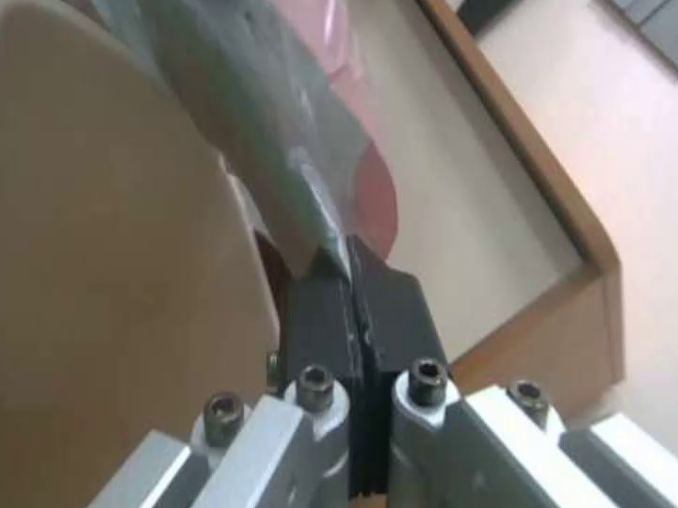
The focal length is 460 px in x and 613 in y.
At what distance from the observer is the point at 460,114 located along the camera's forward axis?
0.429m

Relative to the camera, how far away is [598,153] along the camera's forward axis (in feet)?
2.215

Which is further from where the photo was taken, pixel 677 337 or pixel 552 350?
pixel 677 337

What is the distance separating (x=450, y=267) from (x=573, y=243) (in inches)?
3.57

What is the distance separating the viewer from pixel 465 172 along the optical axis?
41.0cm

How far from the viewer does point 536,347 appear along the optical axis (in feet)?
1.254

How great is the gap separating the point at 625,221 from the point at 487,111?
1.098 ft

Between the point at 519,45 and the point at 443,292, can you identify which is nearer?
the point at 443,292

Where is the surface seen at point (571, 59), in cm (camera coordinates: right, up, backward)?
(35.8, 22.6, -73.7)

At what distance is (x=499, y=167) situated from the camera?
39.5 cm

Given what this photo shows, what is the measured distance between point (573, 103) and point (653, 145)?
0.383 ft

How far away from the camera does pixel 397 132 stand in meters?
0.458

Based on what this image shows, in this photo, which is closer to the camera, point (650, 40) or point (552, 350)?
point (552, 350)

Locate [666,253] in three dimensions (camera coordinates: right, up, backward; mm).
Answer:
(406, 0, -599)

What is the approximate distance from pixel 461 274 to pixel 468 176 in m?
0.068

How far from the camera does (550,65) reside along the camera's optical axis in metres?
0.750

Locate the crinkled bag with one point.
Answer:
(263, 100)

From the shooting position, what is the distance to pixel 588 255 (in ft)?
1.116
